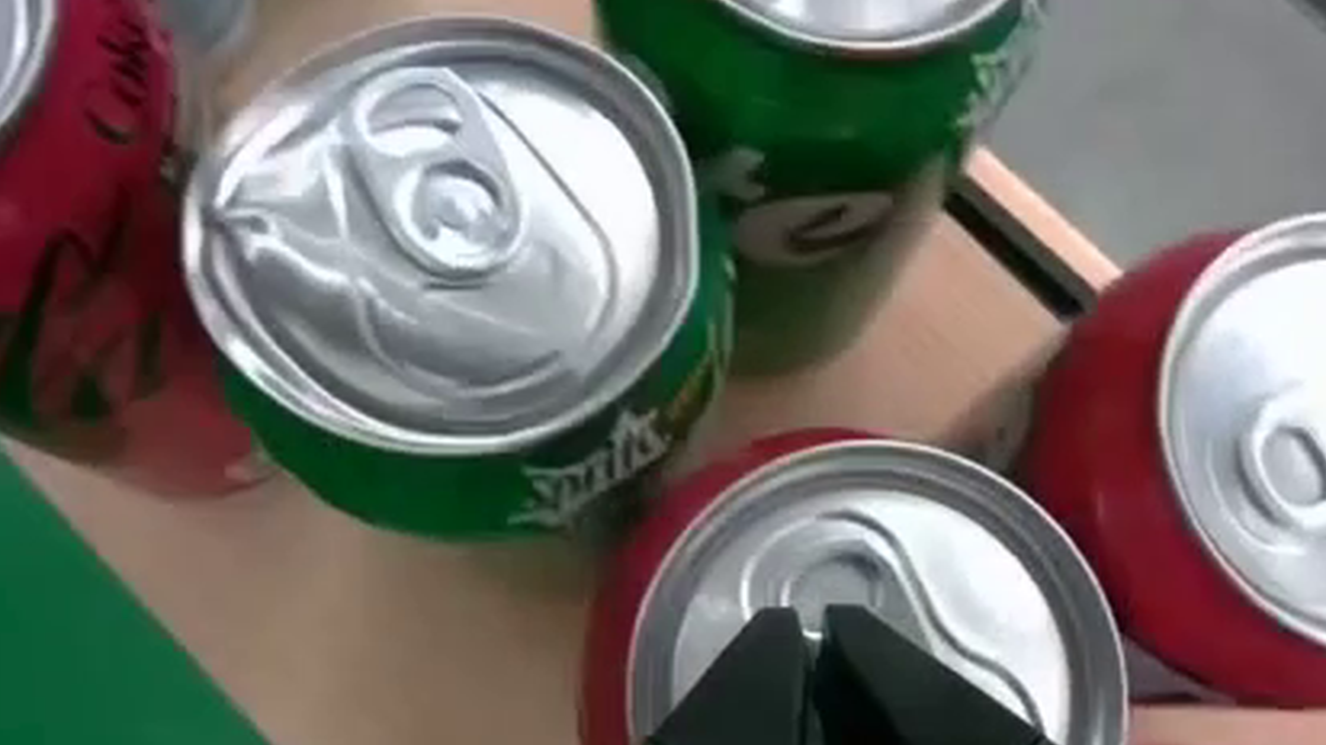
<question>What is the distance between the camera and the green can at pixel column 457, row 261? Reply in plain English.</question>
<answer>Its depth is about 0.112 m.</answer>
<question>What gripper opening do I need for the green can at pixel column 457, row 261? Reply in plain English.</question>
<answer>About 0.059 m, judging by the image.</answer>
